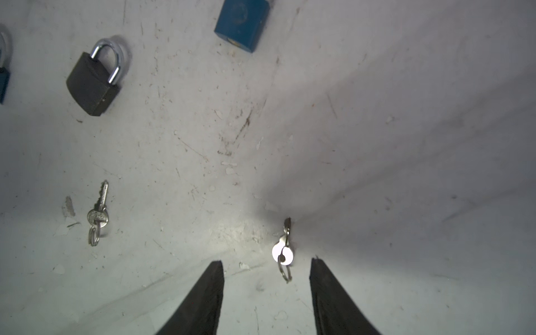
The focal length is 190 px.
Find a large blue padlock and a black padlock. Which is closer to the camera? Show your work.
Large blue padlock: at (243, 14), depth: about 10.3 cm
Black padlock: at (92, 85), depth: about 13.3 cm
Depths: 10.3 < 13.3
Answer: large blue padlock
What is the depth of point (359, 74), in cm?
10.1
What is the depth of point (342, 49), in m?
0.10
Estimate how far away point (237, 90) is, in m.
0.12
